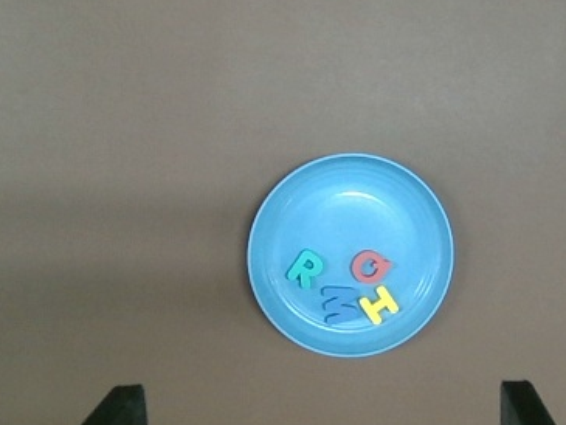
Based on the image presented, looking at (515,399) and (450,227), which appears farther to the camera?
(450,227)

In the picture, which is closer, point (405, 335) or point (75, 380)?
point (405, 335)

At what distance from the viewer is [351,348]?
1.936 feet

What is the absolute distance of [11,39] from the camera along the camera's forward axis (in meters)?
0.584

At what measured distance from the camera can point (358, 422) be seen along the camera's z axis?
62.0cm

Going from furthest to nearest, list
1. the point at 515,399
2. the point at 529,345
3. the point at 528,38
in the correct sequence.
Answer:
the point at 529,345, the point at 528,38, the point at 515,399

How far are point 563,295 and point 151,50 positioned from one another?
47.7cm

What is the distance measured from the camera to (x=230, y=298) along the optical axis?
0.608 metres

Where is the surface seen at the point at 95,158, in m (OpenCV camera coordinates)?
(-0.176, -0.052, 0.596)

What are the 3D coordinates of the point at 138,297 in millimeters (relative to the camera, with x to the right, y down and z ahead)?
(-137, 81, 612)

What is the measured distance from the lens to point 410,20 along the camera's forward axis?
0.563m

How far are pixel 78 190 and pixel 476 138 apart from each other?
0.389 meters

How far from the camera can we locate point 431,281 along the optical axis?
1.917 ft

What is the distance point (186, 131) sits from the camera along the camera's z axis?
588mm

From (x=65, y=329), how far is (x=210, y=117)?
0.249m

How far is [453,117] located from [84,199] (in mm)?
365

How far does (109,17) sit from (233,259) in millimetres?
257

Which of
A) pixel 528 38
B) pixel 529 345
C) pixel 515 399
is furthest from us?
pixel 529 345

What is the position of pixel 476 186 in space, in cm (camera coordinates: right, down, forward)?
(19.4, -2.5, 58.2)

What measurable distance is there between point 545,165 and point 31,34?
510 millimetres

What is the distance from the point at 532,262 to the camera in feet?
1.932

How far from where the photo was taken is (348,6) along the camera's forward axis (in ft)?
1.851
